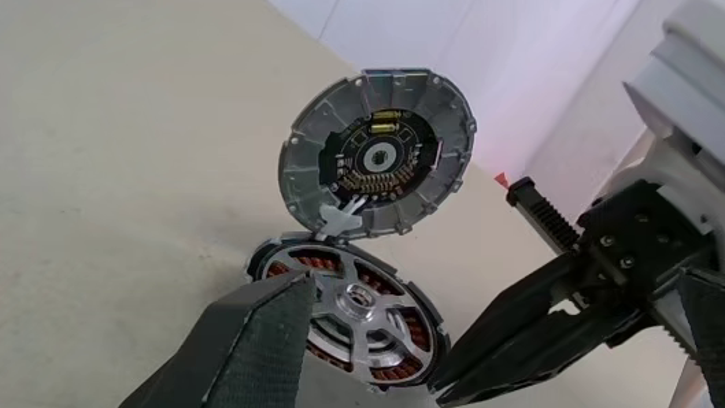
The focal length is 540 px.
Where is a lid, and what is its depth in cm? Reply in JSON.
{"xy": [377, 149], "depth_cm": 21.0}
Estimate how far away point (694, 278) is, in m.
0.098
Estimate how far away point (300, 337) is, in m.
0.097
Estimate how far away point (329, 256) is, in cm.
24.3
